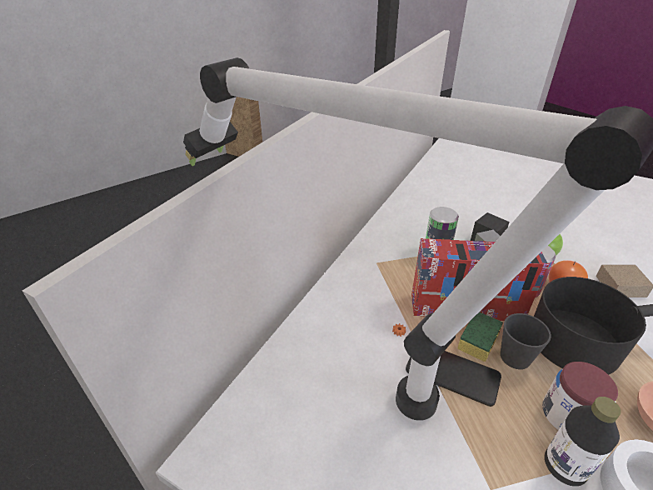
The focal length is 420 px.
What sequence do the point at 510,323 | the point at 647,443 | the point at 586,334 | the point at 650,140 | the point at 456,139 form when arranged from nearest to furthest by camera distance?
the point at 650,140, the point at 456,139, the point at 647,443, the point at 510,323, the point at 586,334

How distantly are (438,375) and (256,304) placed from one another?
0.363m

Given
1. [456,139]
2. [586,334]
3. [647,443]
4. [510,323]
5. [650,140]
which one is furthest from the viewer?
[586,334]

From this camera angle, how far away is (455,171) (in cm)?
139.7

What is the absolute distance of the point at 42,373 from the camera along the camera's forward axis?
4.981 feet

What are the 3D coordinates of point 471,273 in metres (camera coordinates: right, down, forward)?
(0.173, 0.035, 0.504)

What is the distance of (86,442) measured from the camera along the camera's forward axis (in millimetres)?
1316

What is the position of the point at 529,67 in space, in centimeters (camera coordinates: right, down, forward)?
(81.8, -71.3, 169.6)

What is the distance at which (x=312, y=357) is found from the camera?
80.5cm

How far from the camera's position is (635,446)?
617 millimetres

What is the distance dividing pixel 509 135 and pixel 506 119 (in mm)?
15

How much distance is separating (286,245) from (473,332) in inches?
15.79

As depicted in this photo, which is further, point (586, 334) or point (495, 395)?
point (586, 334)

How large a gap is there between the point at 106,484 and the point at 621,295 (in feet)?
4.598

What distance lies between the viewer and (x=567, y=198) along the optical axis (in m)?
0.378

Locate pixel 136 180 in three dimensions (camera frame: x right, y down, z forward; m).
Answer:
(-1.191, -0.403, 2.644)

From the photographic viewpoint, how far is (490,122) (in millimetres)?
393

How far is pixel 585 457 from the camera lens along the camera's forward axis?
1.879 feet

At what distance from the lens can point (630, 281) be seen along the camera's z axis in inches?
36.03

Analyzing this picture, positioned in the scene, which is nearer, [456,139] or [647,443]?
[456,139]

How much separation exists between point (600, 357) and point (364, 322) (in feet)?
1.393

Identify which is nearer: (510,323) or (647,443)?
(647,443)

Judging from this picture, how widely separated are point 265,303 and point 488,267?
49.2 cm
